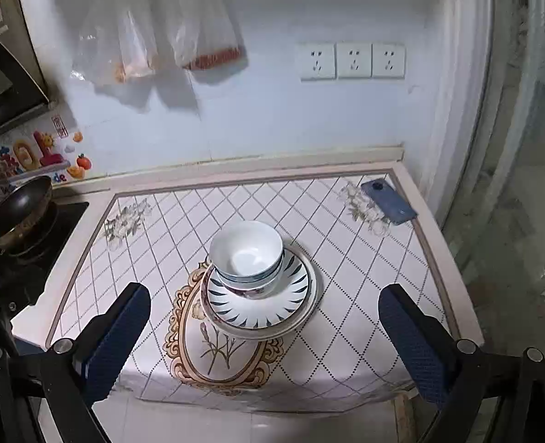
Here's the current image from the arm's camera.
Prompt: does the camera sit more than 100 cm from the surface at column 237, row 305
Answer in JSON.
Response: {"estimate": false}

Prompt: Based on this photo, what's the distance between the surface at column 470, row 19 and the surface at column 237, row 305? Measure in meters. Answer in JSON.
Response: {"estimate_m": 0.708}

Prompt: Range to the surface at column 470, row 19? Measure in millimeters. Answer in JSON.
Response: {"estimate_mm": 338}

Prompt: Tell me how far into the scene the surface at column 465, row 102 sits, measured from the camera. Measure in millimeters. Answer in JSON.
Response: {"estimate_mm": 472}

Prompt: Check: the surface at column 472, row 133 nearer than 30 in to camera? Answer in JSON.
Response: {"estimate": true}

